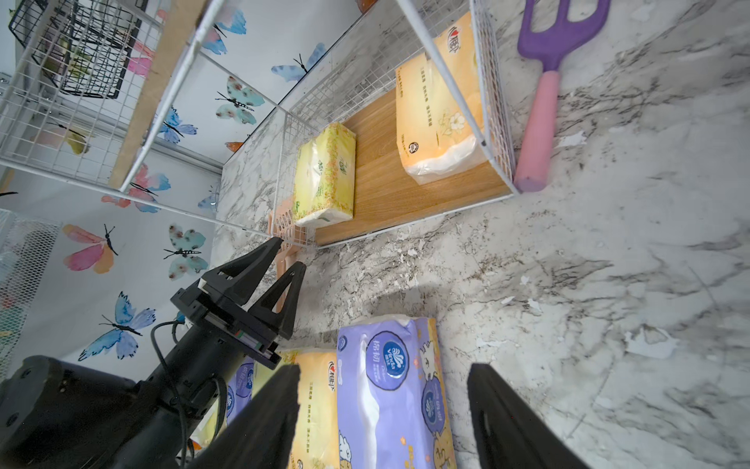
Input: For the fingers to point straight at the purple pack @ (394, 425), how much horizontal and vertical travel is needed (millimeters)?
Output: right 13 mm and down 142 mm
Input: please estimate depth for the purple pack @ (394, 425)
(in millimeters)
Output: 217 mm
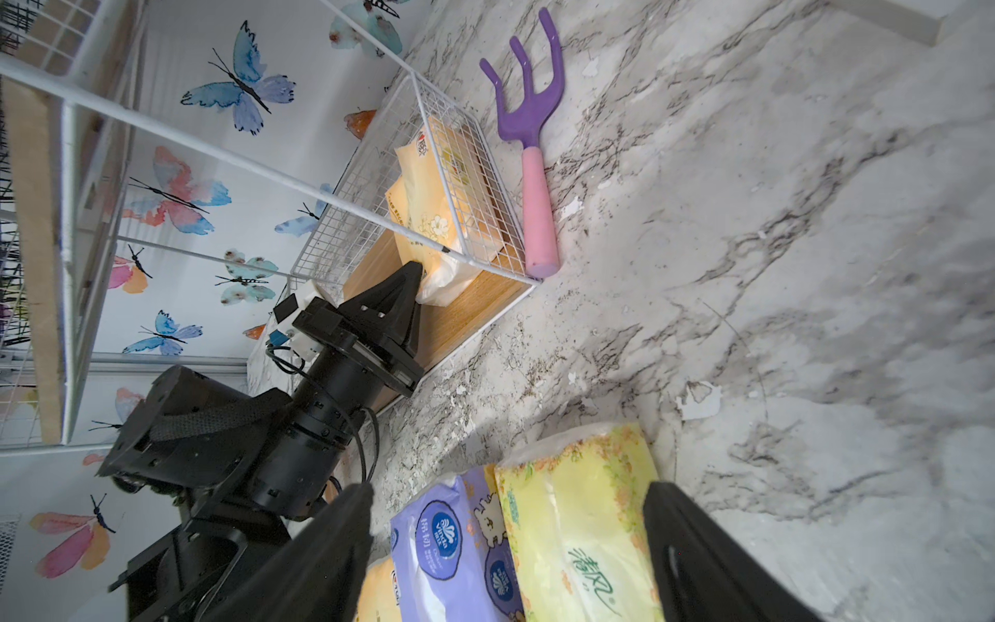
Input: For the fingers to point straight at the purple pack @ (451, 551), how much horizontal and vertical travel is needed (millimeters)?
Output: left 33 mm and down 144 mm
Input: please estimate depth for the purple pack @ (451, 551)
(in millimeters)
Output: 226 mm
